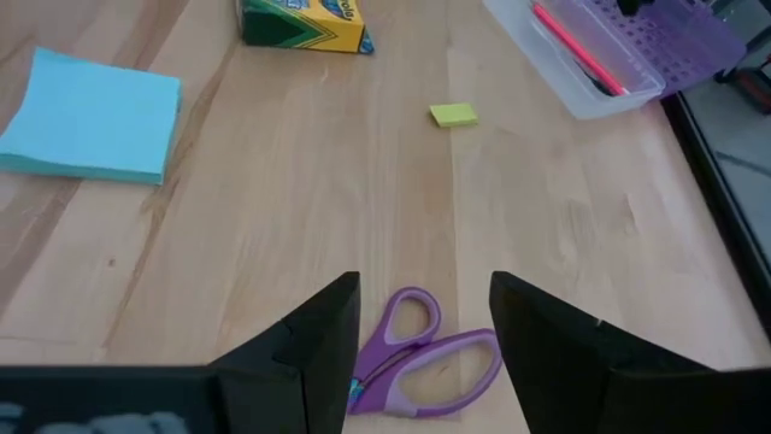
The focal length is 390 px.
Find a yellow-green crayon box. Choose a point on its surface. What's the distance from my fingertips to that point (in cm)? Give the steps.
Where the fingertips would meet: pixel (425, 286), depth: about 10.9 cm
Yellow-green crayon box: pixel (315, 24), depth: about 31.7 cm
Forward = object depth - fingertip depth = 31.7 - 10.9 = 20.8 cm
Right of the fingertips: about -7.0 cm
Down from the fingertips: about -17.7 cm
Distance = sqrt(forward^2 + right^2 + down^2) = sqrt(20.8^2 + (-7.0)^2 + (-17.7)^2) = 28.2 cm
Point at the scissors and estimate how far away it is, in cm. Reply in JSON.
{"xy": [376, 396], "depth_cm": 21.0}
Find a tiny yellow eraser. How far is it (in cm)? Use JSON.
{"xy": [453, 115], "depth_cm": 34.6}
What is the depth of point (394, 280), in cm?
25.3
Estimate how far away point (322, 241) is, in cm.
25.0
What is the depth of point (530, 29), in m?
0.43
